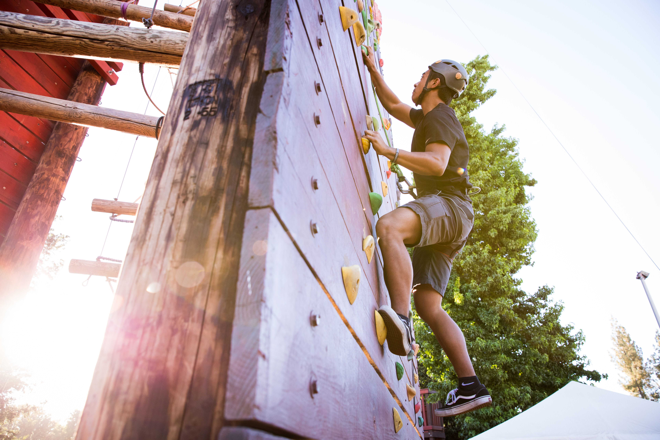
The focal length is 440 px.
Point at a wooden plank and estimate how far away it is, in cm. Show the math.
Pixel: (94, 268)
Edges: (68, 266), (119, 270)
Apparent size = sqrt((119 - 68)^2 + (270 - 266)^2) = 51 px
True size: about 54.8 cm
Depth = focal length * true size / apparent size = 440 * 54.8 / 51 = 472.8 cm
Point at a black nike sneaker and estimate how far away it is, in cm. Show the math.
Pixel: (464, 402)
Edges: (433, 411), (490, 394)
Apparent size = sqrt((490 - 433)^2 + (411 - 394)^2) = 59 px
True size: about 28.1 cm
Depth = focal length * true size / apparent size = 440 * 28.1 / 59 = 209.6 cm
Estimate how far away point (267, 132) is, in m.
0.953
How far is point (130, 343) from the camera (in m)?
0.863
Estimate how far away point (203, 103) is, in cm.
104.6
